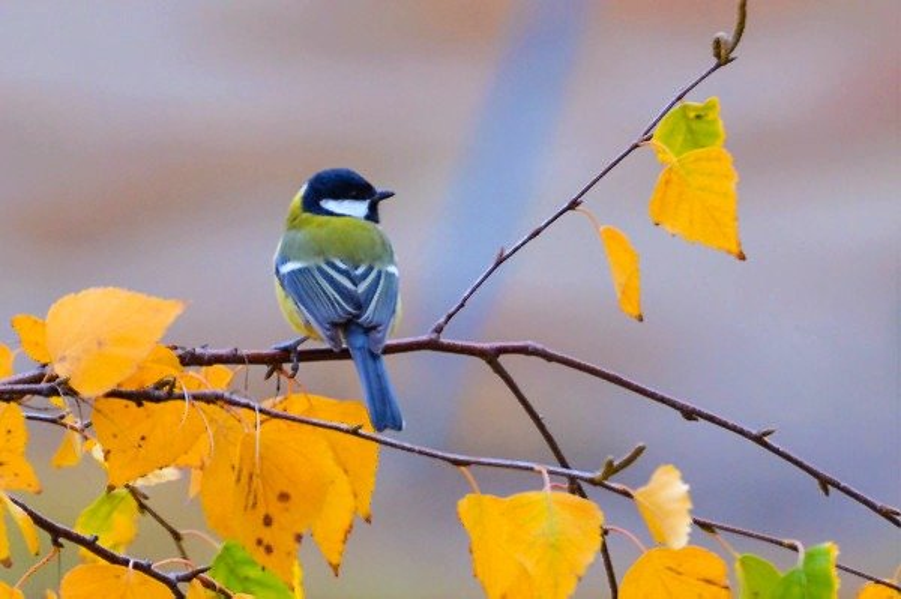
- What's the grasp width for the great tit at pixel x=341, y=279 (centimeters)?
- 5.7 cm
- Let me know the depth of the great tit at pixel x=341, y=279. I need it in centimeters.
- 95.3 cm
